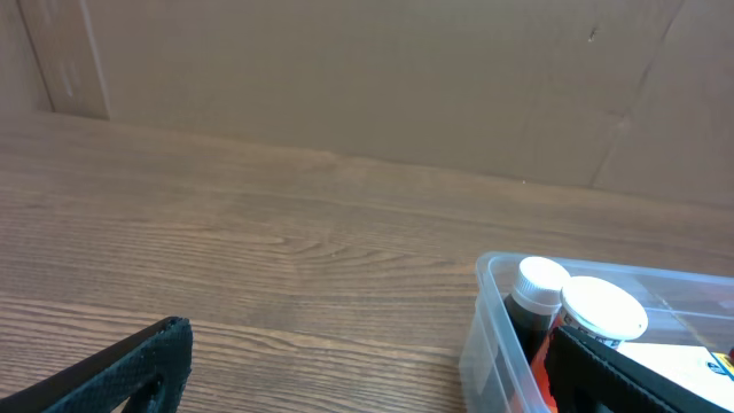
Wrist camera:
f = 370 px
Prompt: What lateral correction lines the TCP up with the white ribbed cap at (541, 280)?
Response: right: 9.8 centimetres

Prompt: which way to nudge the arm for the box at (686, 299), left or right
Response: right

Prompt: depth of the box
Response: ~27.0 centimetres

